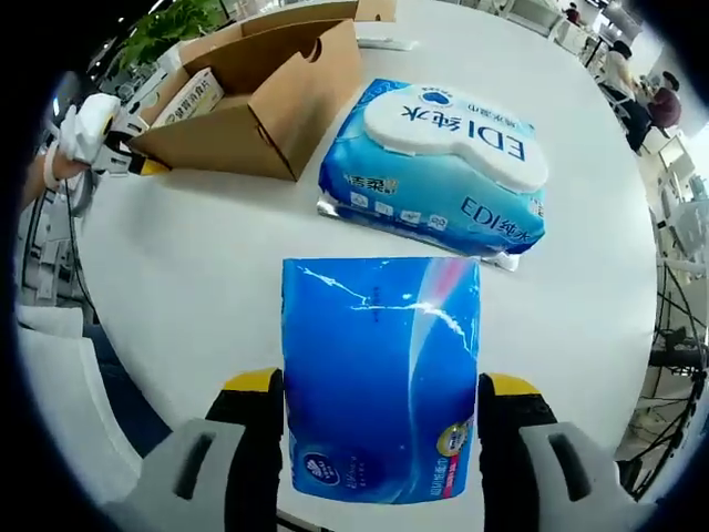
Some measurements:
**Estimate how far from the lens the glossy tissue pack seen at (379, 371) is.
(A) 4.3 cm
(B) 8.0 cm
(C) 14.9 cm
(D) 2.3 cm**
B

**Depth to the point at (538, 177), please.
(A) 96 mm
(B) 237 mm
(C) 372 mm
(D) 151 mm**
A

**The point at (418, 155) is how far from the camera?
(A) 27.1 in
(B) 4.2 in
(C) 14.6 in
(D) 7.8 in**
B

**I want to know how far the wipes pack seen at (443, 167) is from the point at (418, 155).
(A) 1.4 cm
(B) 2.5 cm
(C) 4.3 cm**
A

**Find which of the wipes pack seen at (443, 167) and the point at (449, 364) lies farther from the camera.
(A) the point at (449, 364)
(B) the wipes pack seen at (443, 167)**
B

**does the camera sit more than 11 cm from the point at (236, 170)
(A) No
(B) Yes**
B

